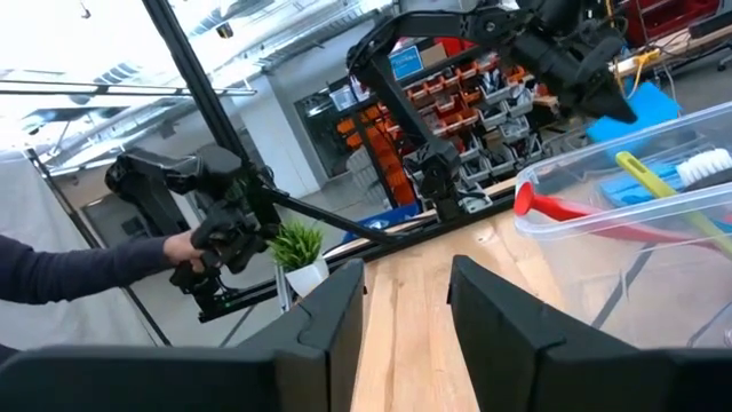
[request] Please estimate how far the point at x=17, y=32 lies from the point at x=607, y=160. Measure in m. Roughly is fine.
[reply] 4.2 m.
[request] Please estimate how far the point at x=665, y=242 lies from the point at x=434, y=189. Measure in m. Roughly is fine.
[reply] 0.5 m.
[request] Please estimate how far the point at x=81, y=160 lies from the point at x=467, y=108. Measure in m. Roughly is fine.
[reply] 4.6 m.
